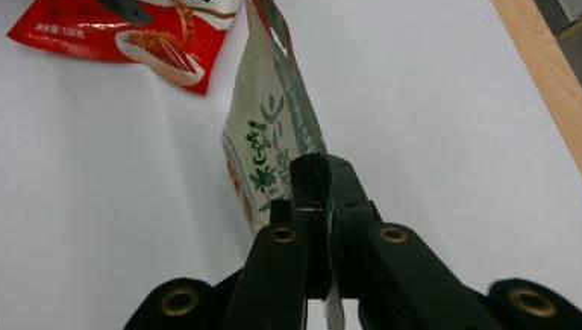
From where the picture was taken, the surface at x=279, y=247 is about 6.8 cm away.
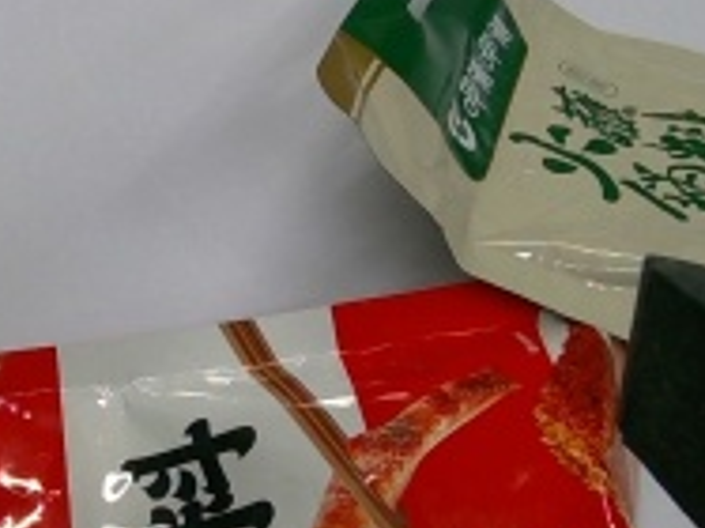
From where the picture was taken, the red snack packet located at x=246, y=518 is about 14.9 cm away.
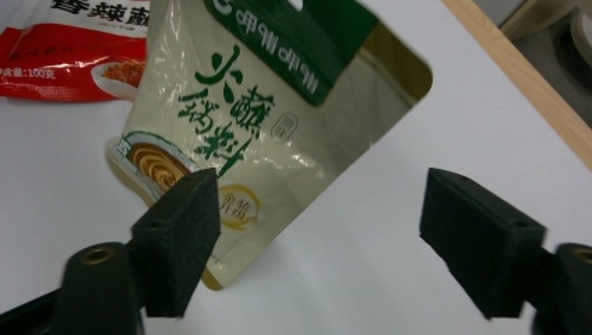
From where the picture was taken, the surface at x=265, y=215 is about 16.7 cm away.
